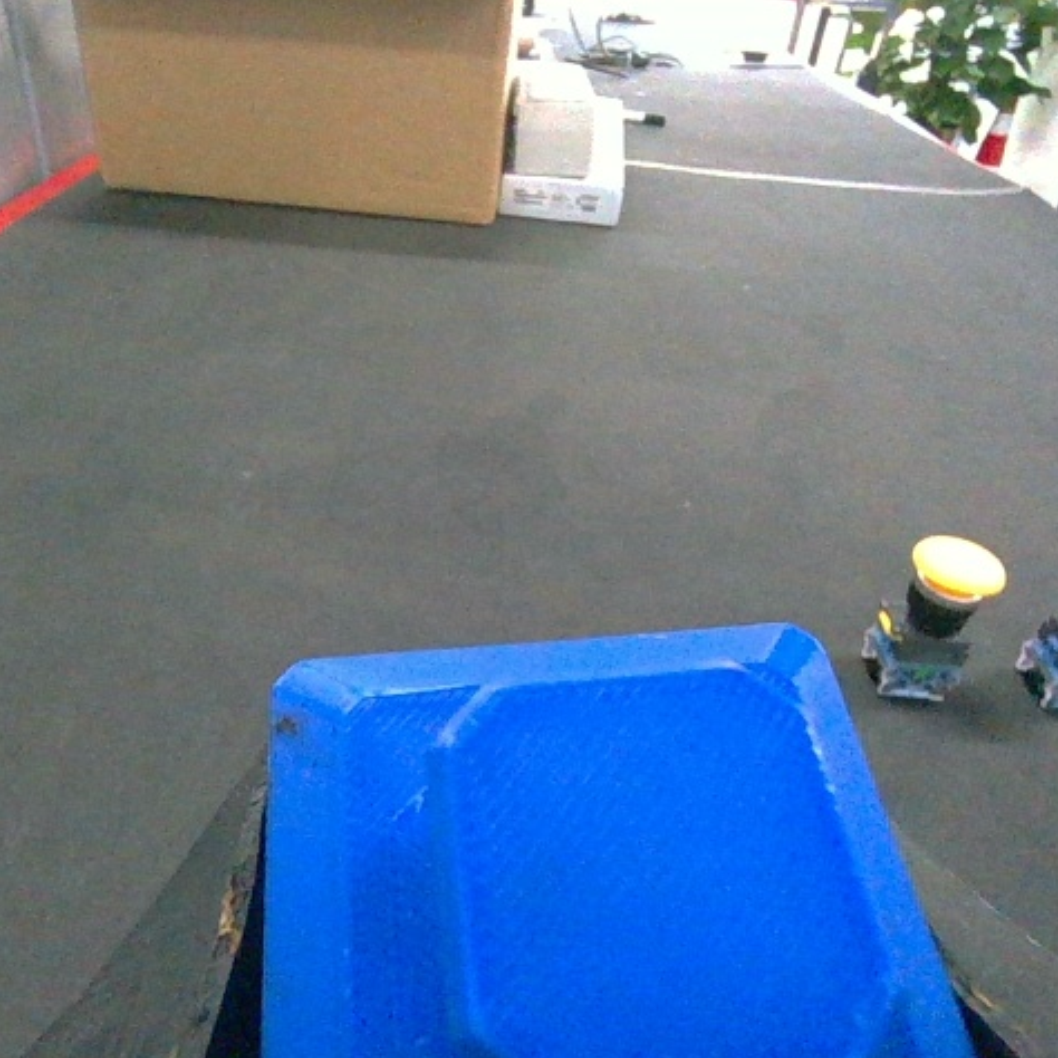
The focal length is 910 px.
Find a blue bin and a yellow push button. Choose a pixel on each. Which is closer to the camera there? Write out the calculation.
Blue bin: at (610, 851), depth ≈ 6.4 cm
Yellow push button: at (956, 568), depth ≈ 40.1 cm
Depths: 6.4 < 40.1
Answer: blue bin
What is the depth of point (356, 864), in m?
0.065
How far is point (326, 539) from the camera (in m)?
0.530
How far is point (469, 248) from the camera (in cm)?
95.8
